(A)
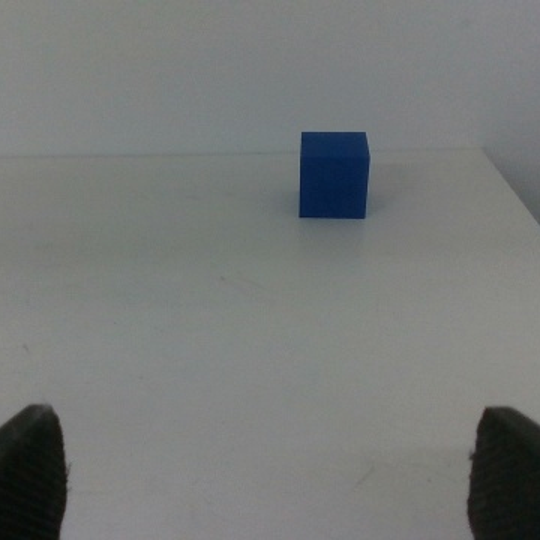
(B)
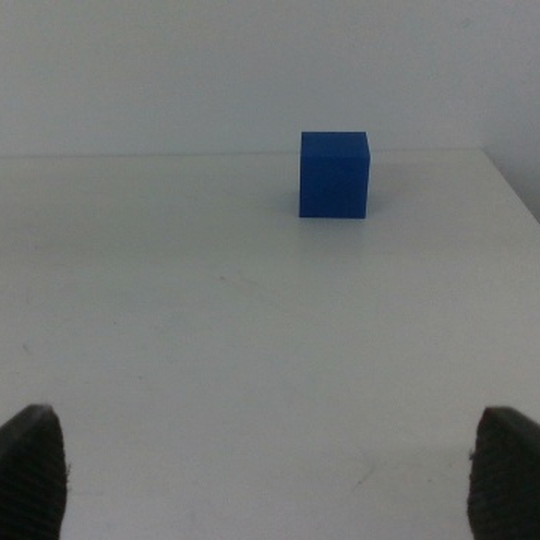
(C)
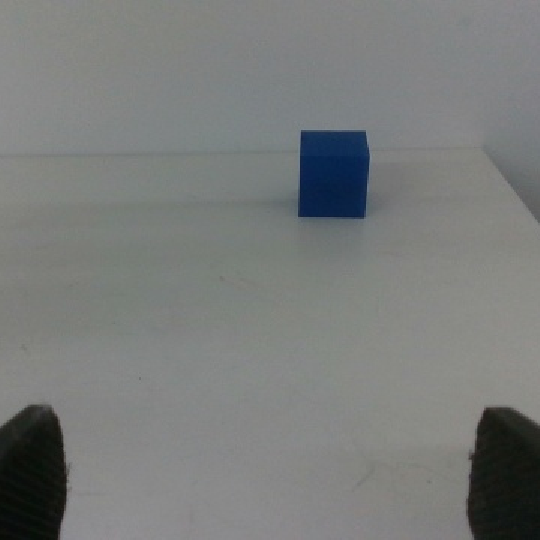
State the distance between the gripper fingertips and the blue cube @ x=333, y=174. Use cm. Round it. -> about 40 cm
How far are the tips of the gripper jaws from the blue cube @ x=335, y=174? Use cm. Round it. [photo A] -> about 40 cm
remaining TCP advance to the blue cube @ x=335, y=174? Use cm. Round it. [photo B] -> about 39 cm
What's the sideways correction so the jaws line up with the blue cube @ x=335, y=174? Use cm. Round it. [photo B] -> right 7 cm
